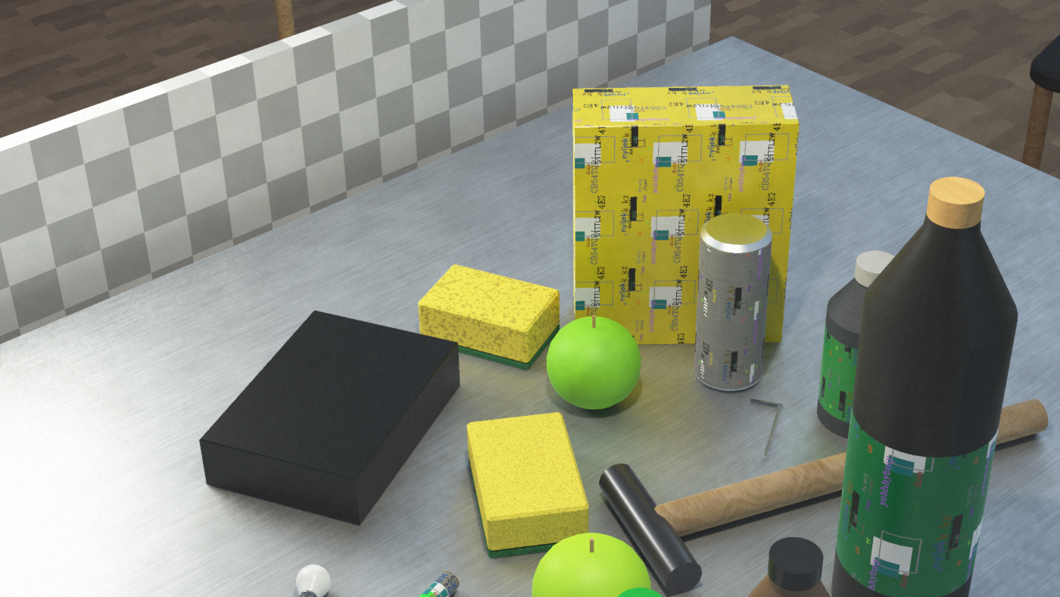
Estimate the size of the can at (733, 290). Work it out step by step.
Physical span: about 14.0 cm
Edge pixels: (728, 391), (737, 213)
Apparent span = sqrt((737 - 728)^2 + (391 - 213)^2) = 178 px
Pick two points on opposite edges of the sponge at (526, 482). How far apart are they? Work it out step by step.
Physical span: about 7.3 cm
Edge pixels: (476, 493), (579, 472)
Apparent span = sqrt((579 - 476)^2 + (493 - 472)^2) = 105 px
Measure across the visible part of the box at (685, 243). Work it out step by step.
Physical span: about 20.9 cm
Edge pixels: (685, 87), (686, 343)
Apparent span = sqrt((686 - 685)^2 + (343 - 87)^2) = 256 px
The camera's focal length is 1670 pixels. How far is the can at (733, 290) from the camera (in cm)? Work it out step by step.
Distance from the camera = focal length * physical span / apparent span = 1670 * 14.0 / 178 = 131.3 cm
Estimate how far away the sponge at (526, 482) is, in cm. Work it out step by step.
Distance from the camera = focal length * physical span / apparent span = 1670 * 7.3 / 105 = 116.1 cm
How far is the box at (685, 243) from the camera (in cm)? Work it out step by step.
Distance from the camera = focal length * physical span / apparent span = 1670 * 20.9 / 256 = 136.3 cm
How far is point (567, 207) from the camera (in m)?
1.526
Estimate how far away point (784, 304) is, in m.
1.391
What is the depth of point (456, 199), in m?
1.542
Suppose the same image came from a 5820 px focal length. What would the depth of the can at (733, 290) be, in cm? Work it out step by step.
Distance from the camera = focal length * physical span / apparent span = 5820 * 14.0 / 178 = 457.8 cm
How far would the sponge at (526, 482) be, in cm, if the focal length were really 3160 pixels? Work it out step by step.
Distance from the camera = focal length * physical span / apparent span = 3160 * 7.3 / 105 = 219.7 cm
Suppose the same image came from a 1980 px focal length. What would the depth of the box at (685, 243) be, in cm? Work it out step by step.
Distance from the camera = focal length * physical span / apparent span = 1980 * 20.9 / 256 = 161.6 cm
